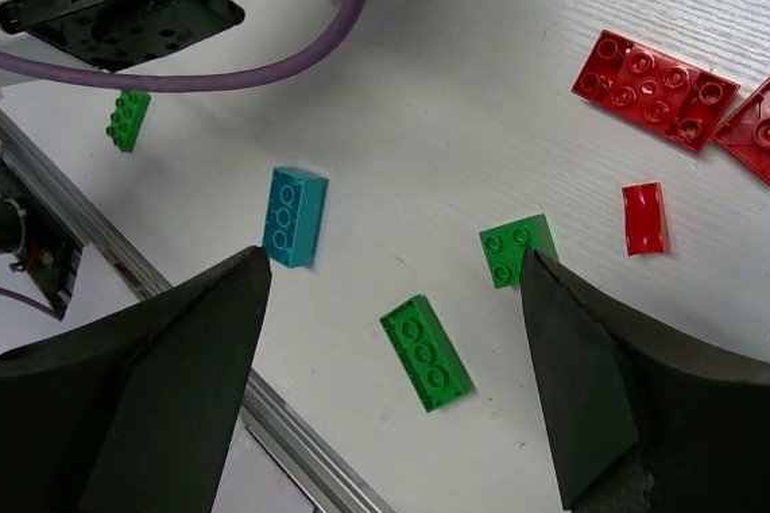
Q1. To lose sight of the small red lego at column 642, row 200 as quickly as possible by panning, which way should the camera go, left or right?
A1. Left

Q2. Would a line sliding down from the top of the photo reach the small green lego at column 130, row 108 before the small red lego at column 642, row 200?
A2. Yes

Q3. From the wrist camera's view, if the gripper slides left, is it moving away from or toward the small green lego at column 130, row 108?
A3. Toward

Q4. If a tool must reach the small red lego at column 642, row 200 from the side not facing the small green lego at column 130, row 108, is that right or left, from the camera's view?
A4. Right

Q5. If a fog effect that thickens with distance were added to this image, which of the small red lego at column 642, row 200 or the small green lego at column 130, row 108 would look more washed out?
A5. The small green lego

Q6. Rejecting the object shown lower in the frame, which of the small green lego at column 130, row 108 or the small red lego at column 642, row 200 would be chosen?
A6. The small green lego

